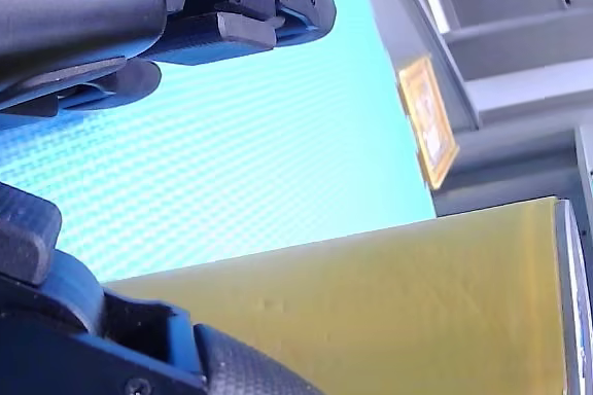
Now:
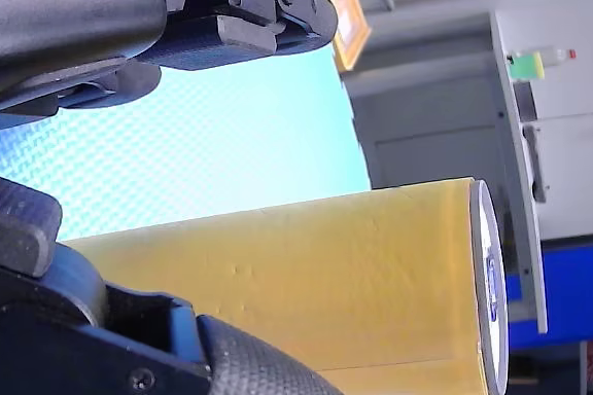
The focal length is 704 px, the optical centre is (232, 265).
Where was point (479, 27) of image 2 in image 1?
[563, 144]
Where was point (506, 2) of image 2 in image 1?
[590, 117]
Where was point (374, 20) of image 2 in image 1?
[462, 138]
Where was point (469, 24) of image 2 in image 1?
[555, 141]
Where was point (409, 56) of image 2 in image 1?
[496, 176]
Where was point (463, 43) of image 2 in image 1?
[549, 162]
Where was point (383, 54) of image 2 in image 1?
[471, 173]
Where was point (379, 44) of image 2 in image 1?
[467, 163]
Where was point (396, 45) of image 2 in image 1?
[484, 165]
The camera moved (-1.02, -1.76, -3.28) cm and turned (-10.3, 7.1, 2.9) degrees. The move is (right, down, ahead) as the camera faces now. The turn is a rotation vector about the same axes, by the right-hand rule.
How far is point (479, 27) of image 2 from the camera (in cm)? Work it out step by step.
Same point in image 1: (563, 144)
Lens distortion: too large to triangulate
Depth by eye ≈ 224.7 cm
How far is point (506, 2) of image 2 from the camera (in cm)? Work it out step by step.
Same point in image 1: (590, 117)
Lens distortion: too large to triangulate
Depth by eye ≈ 220.2 cm
